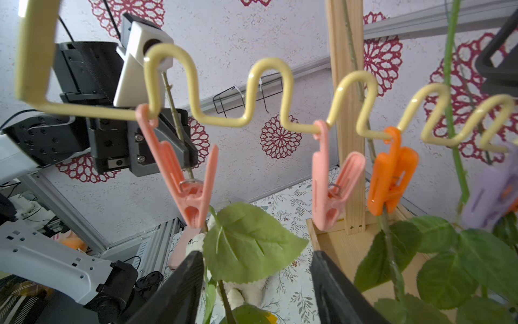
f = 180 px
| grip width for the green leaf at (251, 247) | 6.2 cm. |
